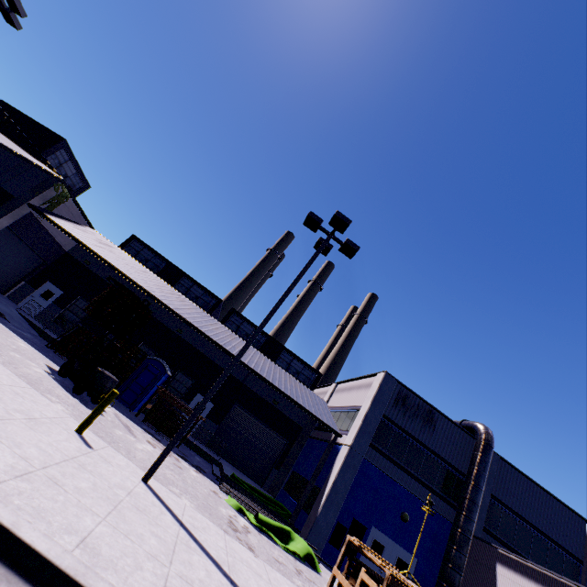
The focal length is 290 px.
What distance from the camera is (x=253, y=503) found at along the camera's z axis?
13.9 m

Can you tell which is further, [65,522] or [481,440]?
[481,440]

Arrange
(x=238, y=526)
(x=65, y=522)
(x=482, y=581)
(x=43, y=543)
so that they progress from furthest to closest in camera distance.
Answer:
1. (x=482, y=581)
2. (x=238, y=526)
3. (x=65, y=522)
4. (x=43, y=543)

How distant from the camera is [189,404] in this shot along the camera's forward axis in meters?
21.9

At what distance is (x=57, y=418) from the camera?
7215mm

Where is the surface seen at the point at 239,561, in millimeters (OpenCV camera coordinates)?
(-1248, 6241, 6828)

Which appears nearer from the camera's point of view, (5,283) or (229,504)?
(229,504)

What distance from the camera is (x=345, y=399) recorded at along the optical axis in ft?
72.5

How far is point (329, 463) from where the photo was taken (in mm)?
17672

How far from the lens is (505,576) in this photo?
13703 mm

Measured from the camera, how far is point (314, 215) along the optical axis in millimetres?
11406

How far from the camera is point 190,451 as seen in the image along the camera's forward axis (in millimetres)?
17328

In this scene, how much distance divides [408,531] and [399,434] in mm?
4726

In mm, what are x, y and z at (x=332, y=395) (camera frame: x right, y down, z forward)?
(3347, 8782, 25203)

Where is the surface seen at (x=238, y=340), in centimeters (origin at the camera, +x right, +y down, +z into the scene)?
(-431, 367, 2281)

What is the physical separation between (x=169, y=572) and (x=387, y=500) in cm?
1527

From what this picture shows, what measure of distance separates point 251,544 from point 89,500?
258 inches

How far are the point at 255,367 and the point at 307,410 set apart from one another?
4182 mm

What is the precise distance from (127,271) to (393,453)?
1986 cm

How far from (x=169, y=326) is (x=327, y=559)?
1806 cm

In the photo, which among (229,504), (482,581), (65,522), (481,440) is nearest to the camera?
(65,522)

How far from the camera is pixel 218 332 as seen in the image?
20.9 meters

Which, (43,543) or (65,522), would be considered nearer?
(43,543)
